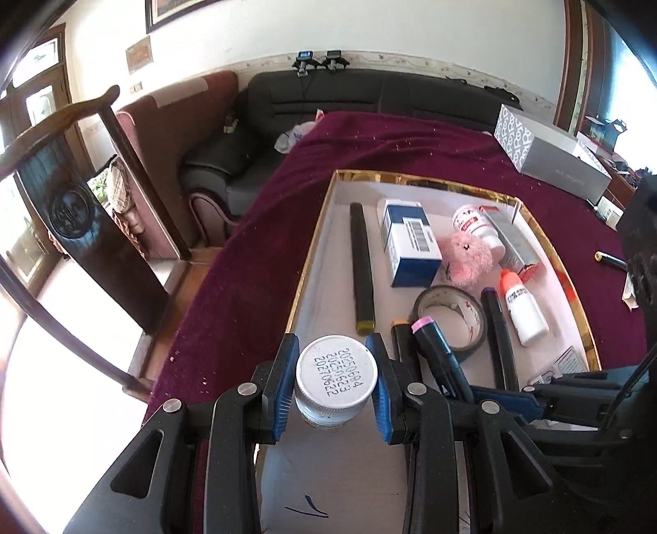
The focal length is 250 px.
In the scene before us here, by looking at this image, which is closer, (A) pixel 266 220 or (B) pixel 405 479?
(B) pixel 405 479

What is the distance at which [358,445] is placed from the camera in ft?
0.398

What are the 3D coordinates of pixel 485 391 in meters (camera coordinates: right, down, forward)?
(0.087, 0.064, 0.111)

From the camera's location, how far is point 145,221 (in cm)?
101.8

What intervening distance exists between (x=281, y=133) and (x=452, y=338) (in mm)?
1425

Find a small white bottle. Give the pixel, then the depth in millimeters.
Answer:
[335, 380], 87 millimeters

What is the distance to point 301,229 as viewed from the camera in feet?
0.764

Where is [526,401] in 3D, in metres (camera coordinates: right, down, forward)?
(0.103, 0.065, 0.090)

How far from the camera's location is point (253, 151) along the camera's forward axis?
1167 millimetres

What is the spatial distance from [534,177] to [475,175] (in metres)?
0.192

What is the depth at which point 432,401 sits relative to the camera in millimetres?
69

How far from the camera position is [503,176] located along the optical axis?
0.355 m

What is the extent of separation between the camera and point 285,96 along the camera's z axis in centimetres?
115.0

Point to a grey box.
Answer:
(550, 152)

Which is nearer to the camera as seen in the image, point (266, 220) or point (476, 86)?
point (266, 220)

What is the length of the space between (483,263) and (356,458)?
0.552ft

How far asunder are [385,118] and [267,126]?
975mm

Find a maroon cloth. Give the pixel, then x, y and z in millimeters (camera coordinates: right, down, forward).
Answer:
[370,140], at (74, -250, 407)

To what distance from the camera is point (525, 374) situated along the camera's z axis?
140mm

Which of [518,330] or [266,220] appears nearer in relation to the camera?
[518,330]
